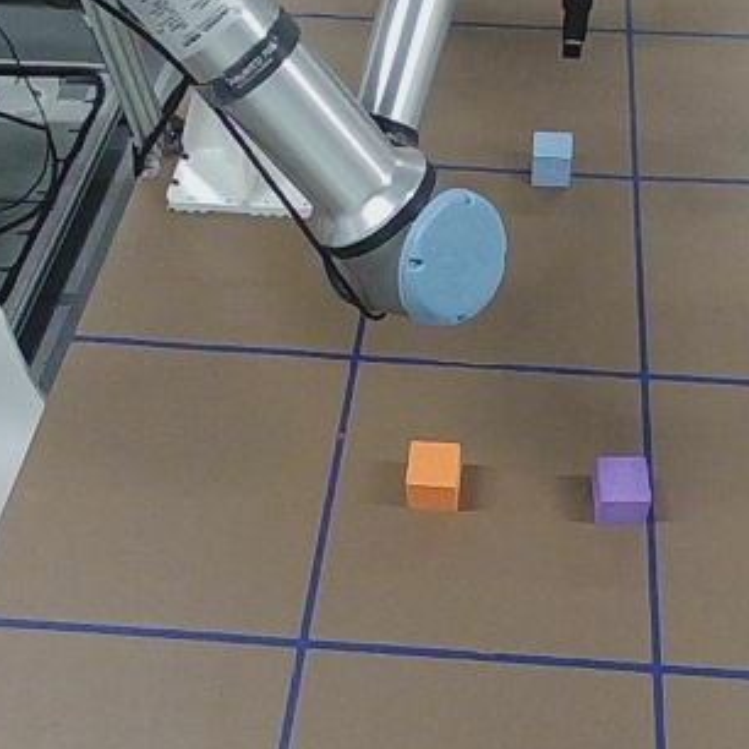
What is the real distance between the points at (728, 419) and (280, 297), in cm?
65.0
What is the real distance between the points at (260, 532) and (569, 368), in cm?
46.1
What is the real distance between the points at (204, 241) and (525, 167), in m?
0.514
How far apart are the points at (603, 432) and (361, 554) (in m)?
0.350
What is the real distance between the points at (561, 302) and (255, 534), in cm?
53.7
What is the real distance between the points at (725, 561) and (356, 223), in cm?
61.9
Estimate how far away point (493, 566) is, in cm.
107.1
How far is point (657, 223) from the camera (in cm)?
139.8
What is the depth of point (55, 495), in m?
1.122
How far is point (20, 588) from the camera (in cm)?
105.6
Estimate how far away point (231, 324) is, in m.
1.278
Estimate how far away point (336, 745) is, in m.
0.957
